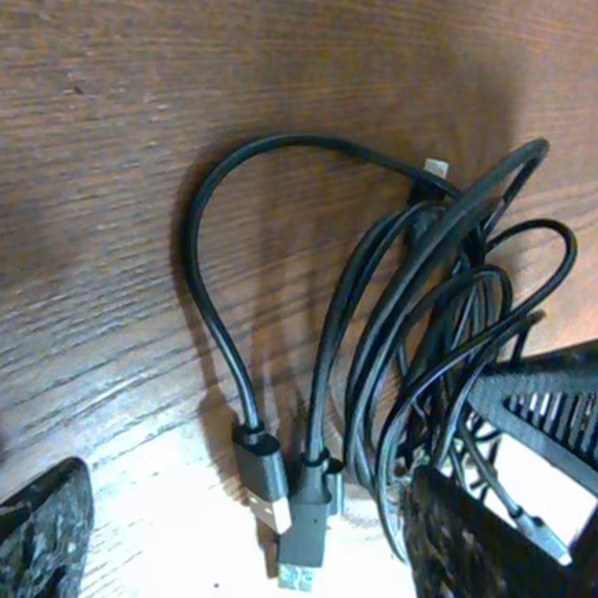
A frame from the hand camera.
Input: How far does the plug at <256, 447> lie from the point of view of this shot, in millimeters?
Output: About 138 mm from the camera.
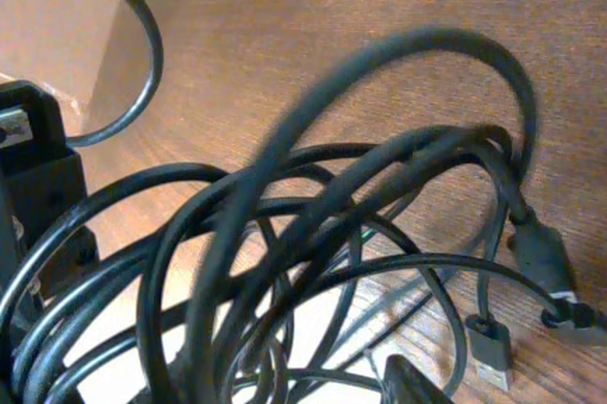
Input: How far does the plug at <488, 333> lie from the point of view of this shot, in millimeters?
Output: About 156 mm from the camera.
